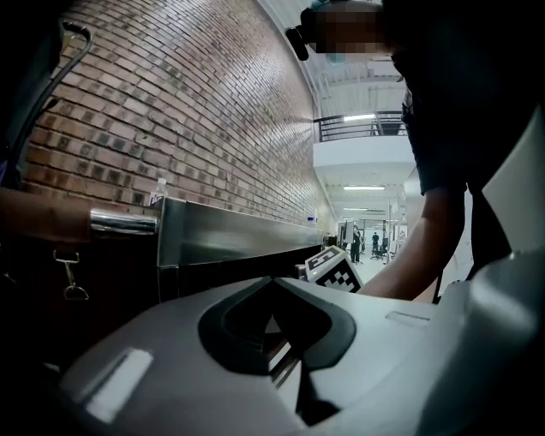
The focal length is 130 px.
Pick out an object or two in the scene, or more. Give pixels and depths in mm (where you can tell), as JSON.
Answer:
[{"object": "cart", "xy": [228, 238], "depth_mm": 190}, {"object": "red brick wall", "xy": [168, 101]}]

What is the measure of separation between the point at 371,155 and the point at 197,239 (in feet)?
10.023

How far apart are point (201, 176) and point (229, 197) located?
22.1 cm

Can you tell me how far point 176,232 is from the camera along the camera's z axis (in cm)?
12.8

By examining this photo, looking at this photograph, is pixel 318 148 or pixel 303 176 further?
pixel 318 148

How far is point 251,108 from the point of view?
0.888 metres

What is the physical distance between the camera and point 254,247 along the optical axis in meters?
0.241

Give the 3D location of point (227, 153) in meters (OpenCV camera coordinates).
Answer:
(-0.284, -0.407, 0.744)

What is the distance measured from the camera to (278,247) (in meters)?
0.314

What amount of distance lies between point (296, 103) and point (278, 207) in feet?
6.614

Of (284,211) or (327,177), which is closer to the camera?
(284,211)

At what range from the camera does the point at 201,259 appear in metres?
0.154

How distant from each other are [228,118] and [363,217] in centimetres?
555.5

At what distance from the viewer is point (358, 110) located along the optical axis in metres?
3.010

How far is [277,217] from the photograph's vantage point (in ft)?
4.446

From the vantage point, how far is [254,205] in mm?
1022

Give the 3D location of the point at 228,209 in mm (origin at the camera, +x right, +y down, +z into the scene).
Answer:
(-276, -53, 784)

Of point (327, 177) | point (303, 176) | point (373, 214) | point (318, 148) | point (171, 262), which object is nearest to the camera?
point (171, 262)
